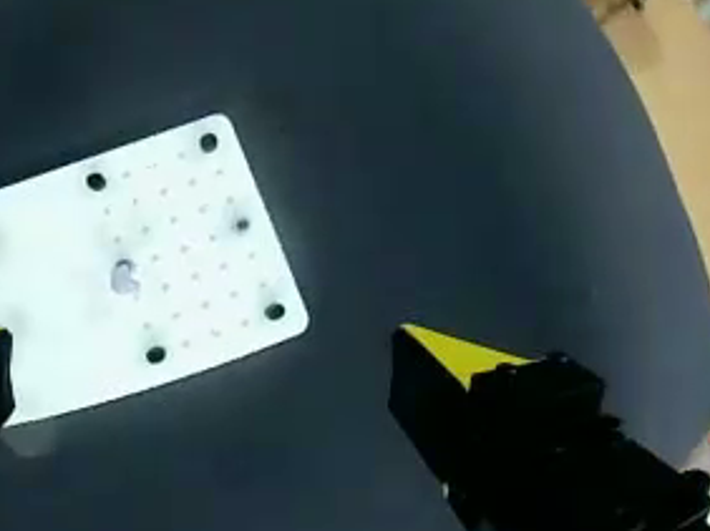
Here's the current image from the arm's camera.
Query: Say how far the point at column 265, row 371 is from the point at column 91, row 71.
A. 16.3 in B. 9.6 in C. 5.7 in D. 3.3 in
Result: B
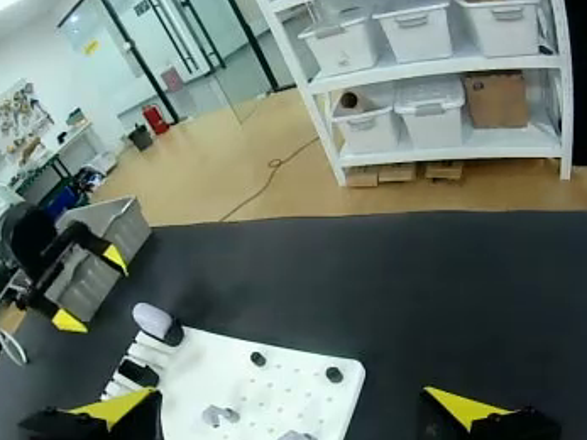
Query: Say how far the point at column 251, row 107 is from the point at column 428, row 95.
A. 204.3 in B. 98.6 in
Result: B
